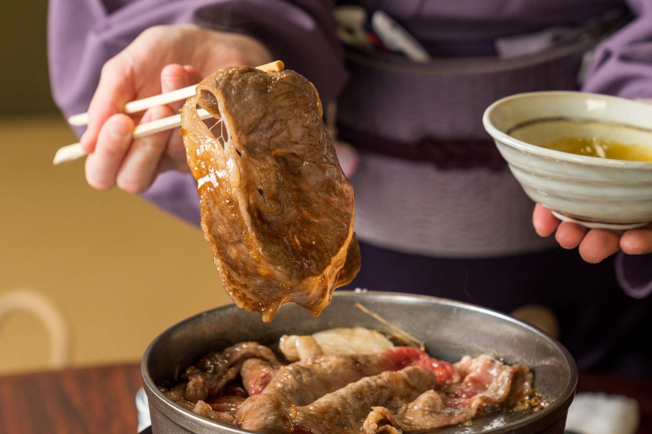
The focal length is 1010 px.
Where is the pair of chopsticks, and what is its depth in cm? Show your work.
Position in the image: (144, 106)
Edges: (54, 156), (283, 64)
Size in the image = √((283 - 54)² + (156 - 64)²) = 247 px
True size ≈ 14.1 cm
Depth = focal length · true size / size in the image = 1010 · 14.1 / 247 = 57.7 cm
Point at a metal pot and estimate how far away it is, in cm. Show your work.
Position in the image: (402, 311)
Edges: (148, 350), (572, 360)
Size in the image = √((572 - 148)² + (360 - 350)²) = 424 px
True size ≈ 23.6 cm
Depth = focal length · true size / size in the image = 1010 · 23.6 / 424 = 56.2 cm
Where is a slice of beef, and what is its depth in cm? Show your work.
Position in the image: (271, 189)
Edges: (236, 66), (314, 315)
Size in the image = √((314 - 236)² + (315 - 66)²) = 261 px
True size ≈ 12.7 cm
Depth = focal length · true size / size in the image = 1010 · 12.7 / 261 = 49.1 cm
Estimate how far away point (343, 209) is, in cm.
51.3
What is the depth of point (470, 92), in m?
0.73
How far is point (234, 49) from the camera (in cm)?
64.6
